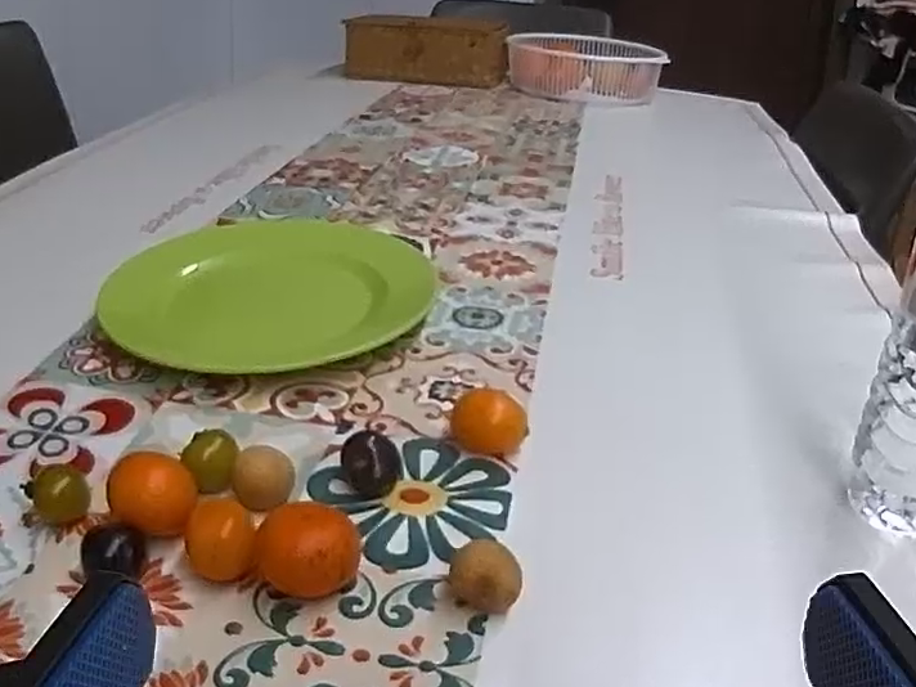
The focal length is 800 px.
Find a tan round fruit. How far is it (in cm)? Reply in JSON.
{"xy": [485, 578], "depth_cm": 28.1}
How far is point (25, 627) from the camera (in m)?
0.25
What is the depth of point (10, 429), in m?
0.37
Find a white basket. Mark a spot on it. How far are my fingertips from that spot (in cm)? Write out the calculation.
Where the fingertips would meet: at (487, 559), depth ≈ 12.9 cm
White basket: at (549, 67), depth ≈ 112.9 cm
Forward = object depth - fingertip depth = 112.9 - 12.9 = 100.0 cm
Right of the fingertips ≈ 10.2 cm
Down from the fingertips ≈ -44.2 cm
Straight-line distance = √(forward² + right² + down²) = √(100.0² + 10.2² + (-44.2)²) = 109.8 cm
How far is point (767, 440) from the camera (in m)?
0.40
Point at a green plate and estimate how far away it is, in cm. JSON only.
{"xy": [250, 293], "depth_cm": 50.7}
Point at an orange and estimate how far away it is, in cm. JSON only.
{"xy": [308, 548], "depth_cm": 27.8}
